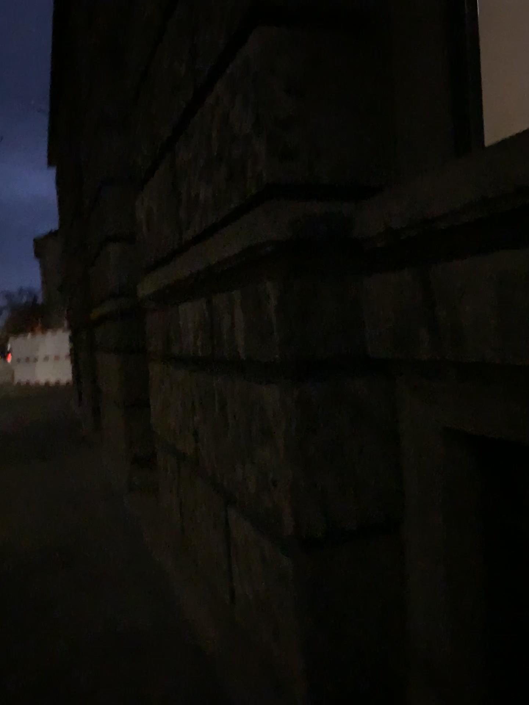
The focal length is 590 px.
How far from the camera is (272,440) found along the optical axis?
174 cm

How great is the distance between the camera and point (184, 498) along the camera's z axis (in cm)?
296

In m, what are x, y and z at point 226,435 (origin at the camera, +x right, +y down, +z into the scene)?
(-0.14, 0.33, 2.16)

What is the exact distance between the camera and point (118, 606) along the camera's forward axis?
3.07 m

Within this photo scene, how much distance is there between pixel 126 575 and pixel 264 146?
275 centimetres

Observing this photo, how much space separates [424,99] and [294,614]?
5.23 ft

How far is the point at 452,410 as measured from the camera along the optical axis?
1542mm

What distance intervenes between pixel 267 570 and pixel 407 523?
0.47 metres

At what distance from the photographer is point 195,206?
7.76 ft

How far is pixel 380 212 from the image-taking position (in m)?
1.62

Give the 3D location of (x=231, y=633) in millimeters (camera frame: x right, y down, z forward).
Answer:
(-131, 1184, 2416)

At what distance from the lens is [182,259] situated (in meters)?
2.51

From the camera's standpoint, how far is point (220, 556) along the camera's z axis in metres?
2.42

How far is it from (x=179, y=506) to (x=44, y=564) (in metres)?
1.20

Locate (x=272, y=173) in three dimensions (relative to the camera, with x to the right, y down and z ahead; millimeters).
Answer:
(27, -488, 1678)

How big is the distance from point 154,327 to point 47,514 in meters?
2.18

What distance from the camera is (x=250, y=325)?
1938 mm
